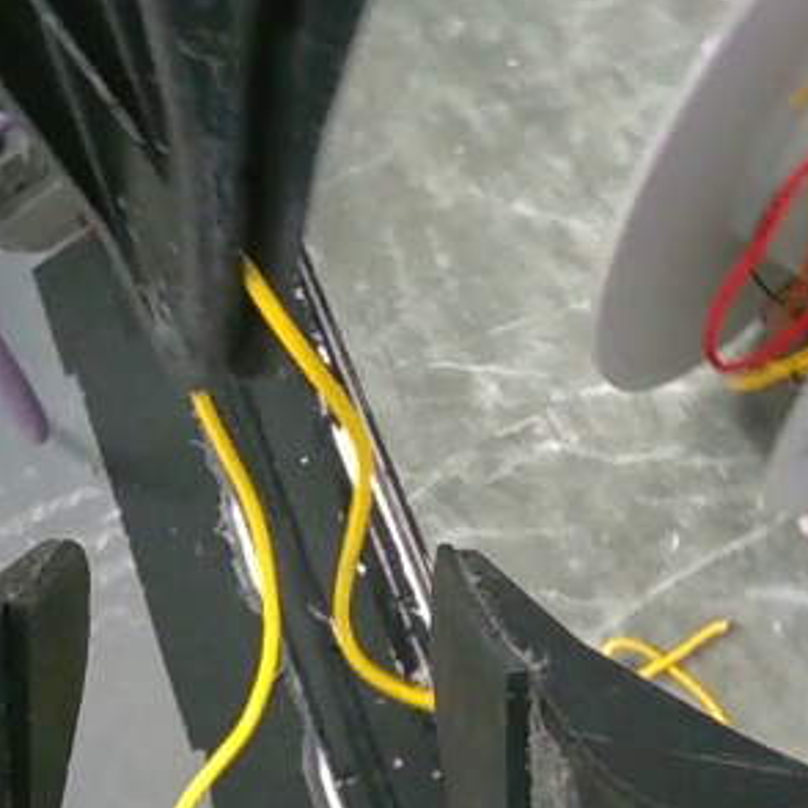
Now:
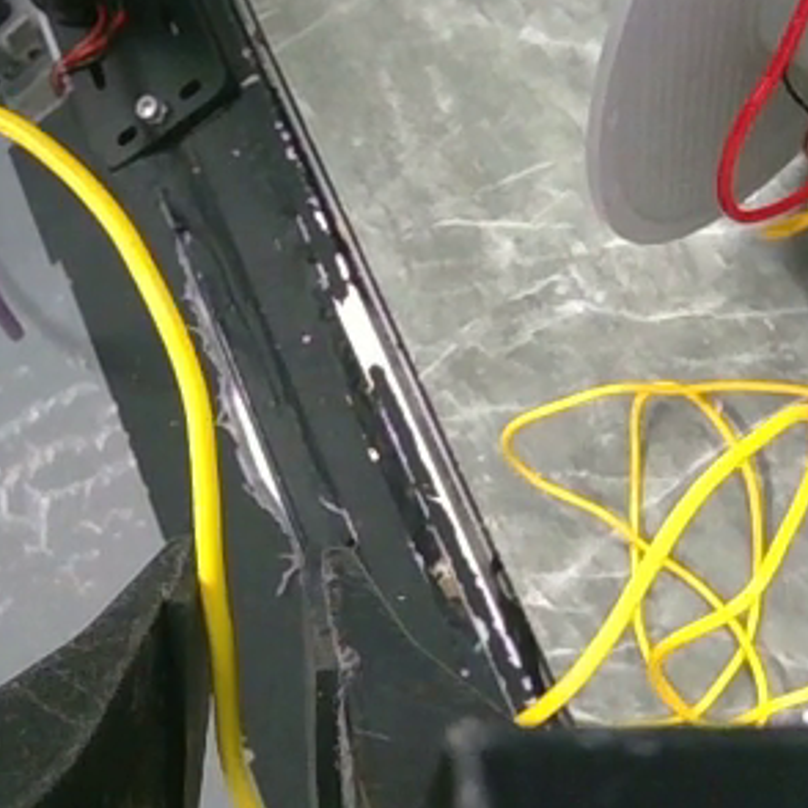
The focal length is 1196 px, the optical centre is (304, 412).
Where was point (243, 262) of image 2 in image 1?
[249, 387]
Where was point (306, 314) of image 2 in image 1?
[305, 438]
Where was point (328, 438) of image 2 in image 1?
[320, 551]
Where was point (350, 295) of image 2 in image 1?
[348, 423]
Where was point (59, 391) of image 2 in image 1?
[64, 494]
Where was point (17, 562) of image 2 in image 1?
hidden
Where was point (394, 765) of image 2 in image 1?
on the gripper
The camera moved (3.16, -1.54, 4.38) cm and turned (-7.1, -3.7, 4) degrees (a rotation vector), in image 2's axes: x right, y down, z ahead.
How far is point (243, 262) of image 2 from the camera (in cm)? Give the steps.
Same point in image 1: (249, 387)
Lens distortion: small
With the camera's turn undone = (249, 387) rotated by (7.1, 3.7, -4) degrees = (319, 239)
Disparity in x = 319 - 243 = 76 px
Pixels from centre = 319 - 304 = 15 px
Depth = (focal length × move right - pixels from centre × move ahead) / disparity = (1196 × 3.16 - 15 × 4.38) / 76 = (3779.36 - 65.7) / 76 = 3713.66 / 76 = 48.9 cm
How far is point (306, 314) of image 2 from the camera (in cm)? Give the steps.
Same point in image 1: (305, 438)
Lens distortion: small
With the camera's turn undone = (305, 438) rotated by (7.1, 3.7, -4) degrees = (379, 286)
Disparity in x = 379 - 306 = 73 px
Pixels from centre = 379 - 304 = 75 px
Depth = (focal length × move right - pixels from centre × move ahead) / disparity = (1196 × 3.16 - 75 × 4.38) / 73 = (3779.36 - 328.5) / 73 = 3450.86 / 73 = 47.3 cm
